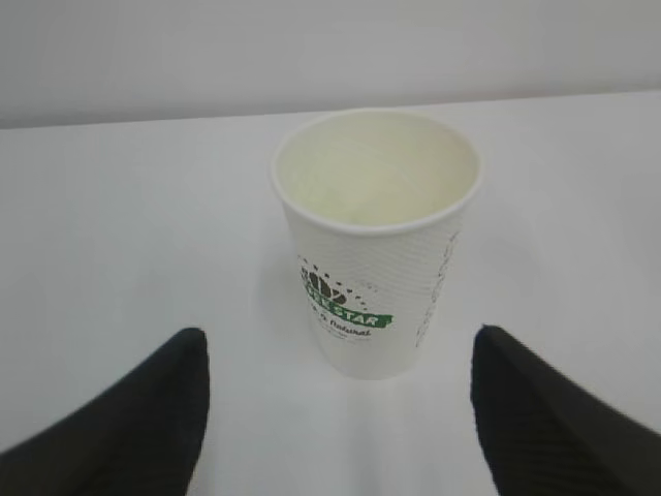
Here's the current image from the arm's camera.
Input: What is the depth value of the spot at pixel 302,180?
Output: It's 228 mm away.
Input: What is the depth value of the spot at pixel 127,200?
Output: It's 374 mm away.
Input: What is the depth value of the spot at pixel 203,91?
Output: It's 472 mm away.
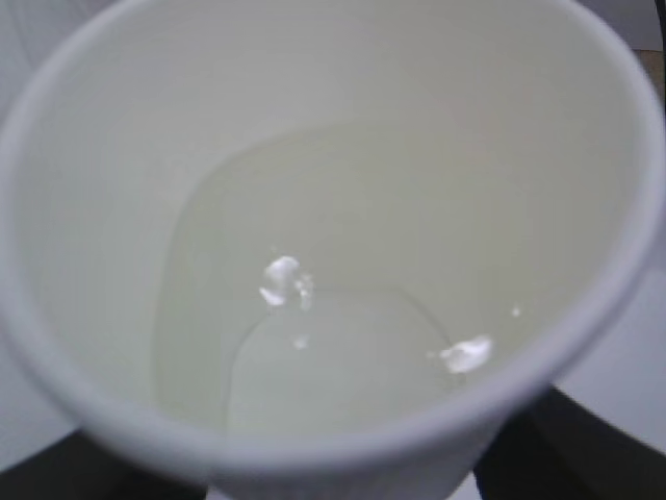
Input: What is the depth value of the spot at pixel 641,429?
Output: It's 241 mm away.
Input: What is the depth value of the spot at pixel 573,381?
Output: It's 260 mm away.
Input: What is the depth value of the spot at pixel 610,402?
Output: It's 251 mm away.
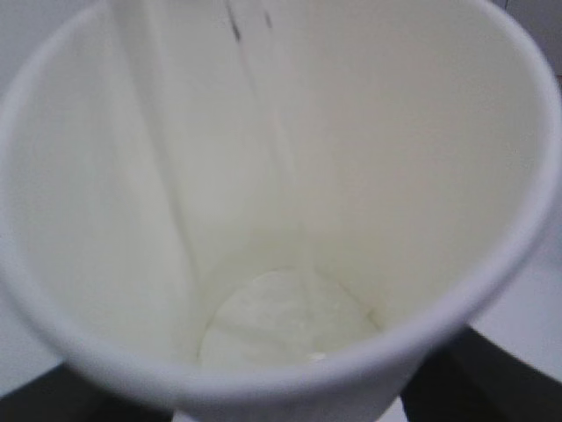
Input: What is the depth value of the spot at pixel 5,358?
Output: It's 312 mm away.
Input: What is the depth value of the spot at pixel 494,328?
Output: It's 285 mm away.
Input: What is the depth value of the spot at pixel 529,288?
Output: It's 303 mm away.
